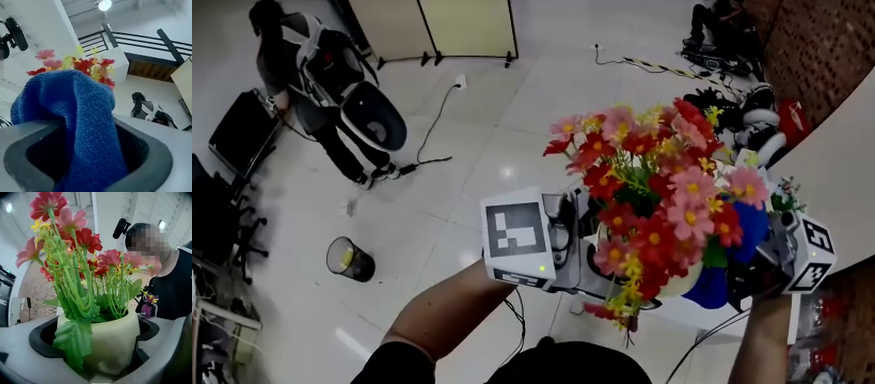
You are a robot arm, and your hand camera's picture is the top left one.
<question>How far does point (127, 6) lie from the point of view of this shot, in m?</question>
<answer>4.841 m</answer>
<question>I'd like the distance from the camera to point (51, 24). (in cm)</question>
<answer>124.9 cm</answer>
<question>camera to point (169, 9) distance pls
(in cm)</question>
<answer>457.3 cm</answer>
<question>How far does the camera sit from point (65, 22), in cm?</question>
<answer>132.1 cm</answer>
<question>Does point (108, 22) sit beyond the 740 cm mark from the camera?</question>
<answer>No</answer>
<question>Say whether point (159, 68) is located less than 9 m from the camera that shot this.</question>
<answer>Yes</answer>
